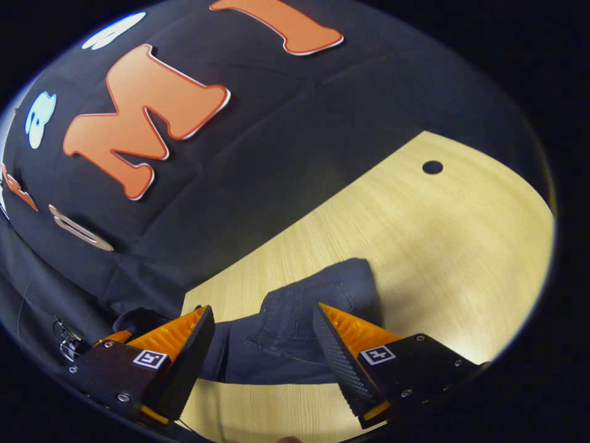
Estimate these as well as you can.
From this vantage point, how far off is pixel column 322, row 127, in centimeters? 37 centimeters.
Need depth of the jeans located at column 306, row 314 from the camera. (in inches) 11 inches.
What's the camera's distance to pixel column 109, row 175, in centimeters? 28 centimeters.
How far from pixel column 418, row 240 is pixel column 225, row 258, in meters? 0.53 meters.
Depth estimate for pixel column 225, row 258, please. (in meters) 0.58 meters.
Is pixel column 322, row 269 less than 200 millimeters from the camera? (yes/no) No.
